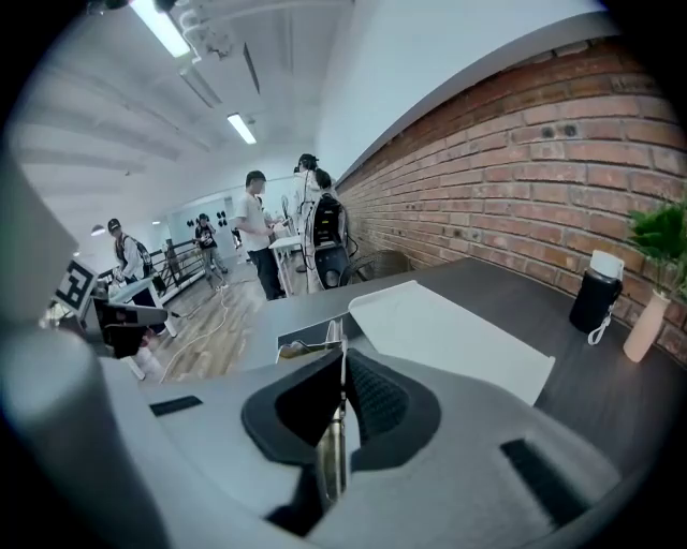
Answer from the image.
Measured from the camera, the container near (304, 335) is 0.24 meters away.
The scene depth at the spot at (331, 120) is 1.69 meters.
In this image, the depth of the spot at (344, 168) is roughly 1.64 meters.
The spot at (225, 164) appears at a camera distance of 3.28 meters.
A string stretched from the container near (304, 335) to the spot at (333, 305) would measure 0.16 meters.
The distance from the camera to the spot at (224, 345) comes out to 1.24 meters.
